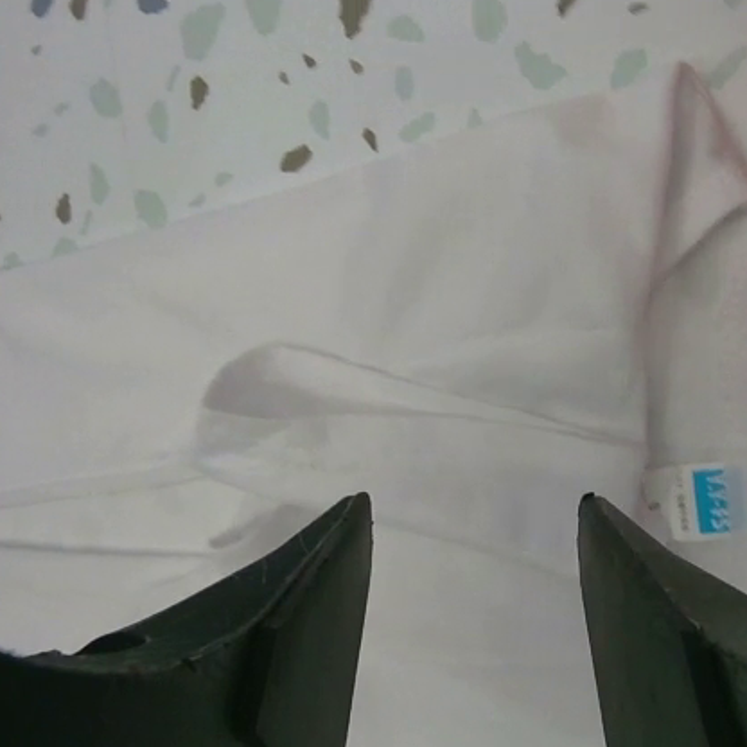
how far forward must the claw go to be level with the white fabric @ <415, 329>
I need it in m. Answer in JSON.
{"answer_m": 0.108}

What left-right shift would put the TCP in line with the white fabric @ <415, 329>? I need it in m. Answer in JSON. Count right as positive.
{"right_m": -0.022}

